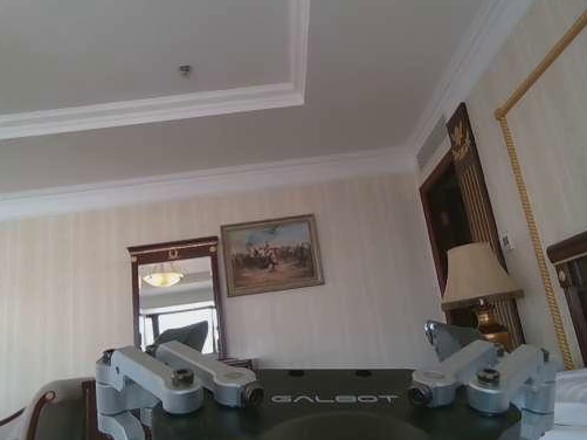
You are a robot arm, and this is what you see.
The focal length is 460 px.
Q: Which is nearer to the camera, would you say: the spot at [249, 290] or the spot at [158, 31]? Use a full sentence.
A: In the depth comparison of the spot at [249, 290] and the spot at [158, 31], the closer one is the spot at [158, 31].
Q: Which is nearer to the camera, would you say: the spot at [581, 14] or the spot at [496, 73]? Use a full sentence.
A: In the depth comparison of the spot at [581, 14] and the spot at [496, 73], the closer one is the spot at [581, 14].
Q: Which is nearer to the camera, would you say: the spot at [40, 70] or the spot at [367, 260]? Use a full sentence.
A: In the depth comparison of the spot at [40, 70] and the spot at [367, 260], the closer one is the spot at [40, 70].
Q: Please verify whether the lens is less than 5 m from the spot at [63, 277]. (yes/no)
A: Yes
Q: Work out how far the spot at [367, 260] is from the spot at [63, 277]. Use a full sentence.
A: The actual distance between the spot at [367, 260] and the spot at [63, 277] is close to 2.53 m.
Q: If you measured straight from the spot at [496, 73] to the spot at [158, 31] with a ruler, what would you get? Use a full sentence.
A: The 3D distance between the spot at [496, 73] and the spot at [158, 31] comes to 1.84 m.
